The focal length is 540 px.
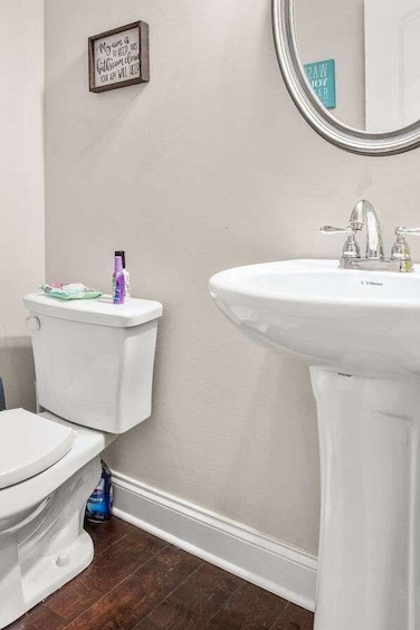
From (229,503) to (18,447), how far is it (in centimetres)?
60

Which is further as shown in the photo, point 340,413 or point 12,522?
point 12,522

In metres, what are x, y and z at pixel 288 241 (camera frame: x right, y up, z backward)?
(0.19, 0.18, -1.33)

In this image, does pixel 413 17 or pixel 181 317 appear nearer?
pixel 413 17

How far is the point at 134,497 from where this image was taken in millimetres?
1752

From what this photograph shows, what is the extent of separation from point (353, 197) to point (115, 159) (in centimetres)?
77

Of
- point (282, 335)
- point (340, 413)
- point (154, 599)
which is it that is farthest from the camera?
point (154, 599)

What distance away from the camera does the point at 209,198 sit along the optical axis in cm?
144

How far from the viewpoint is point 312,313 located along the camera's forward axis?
0.80m

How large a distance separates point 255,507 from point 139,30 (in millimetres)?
1367

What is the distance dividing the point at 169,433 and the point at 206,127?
0.89 m

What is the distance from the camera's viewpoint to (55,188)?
1.81m

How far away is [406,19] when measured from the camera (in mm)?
1099

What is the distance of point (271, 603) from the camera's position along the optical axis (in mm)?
1466

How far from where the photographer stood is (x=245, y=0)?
4.24 ft

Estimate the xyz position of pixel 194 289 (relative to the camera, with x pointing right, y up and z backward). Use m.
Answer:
(-0.04, 0.08, -1.52)

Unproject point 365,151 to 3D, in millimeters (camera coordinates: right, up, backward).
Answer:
(347, 367, -1182)

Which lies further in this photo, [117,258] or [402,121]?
[117,258]

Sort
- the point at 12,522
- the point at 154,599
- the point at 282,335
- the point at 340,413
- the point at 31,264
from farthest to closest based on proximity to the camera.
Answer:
the point at 31,264 > the point at 154,599 > the point at 12,522 > the point at 340,413 > the point at 282,335

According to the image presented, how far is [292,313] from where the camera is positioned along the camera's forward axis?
2.67ft

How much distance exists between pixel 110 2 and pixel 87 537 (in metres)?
1.59

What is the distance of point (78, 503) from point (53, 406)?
0.27 metres

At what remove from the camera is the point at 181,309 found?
1559 millimetres
